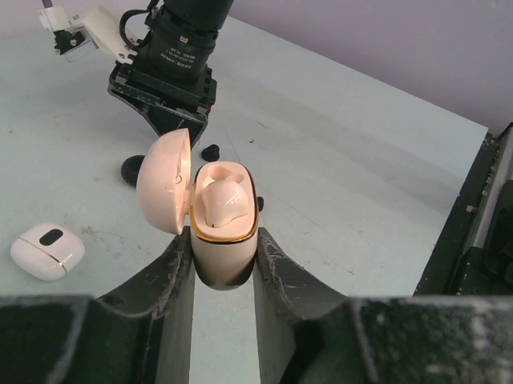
To turn away from the cream charging case seen at (170, 200), should the wrist camera pan left or right? Return JSON. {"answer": "right"}
Of the two sideways gaps around the cream charging case seen at (170, 200), is the gap to the left border the larger one? Return JSON. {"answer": "no"}
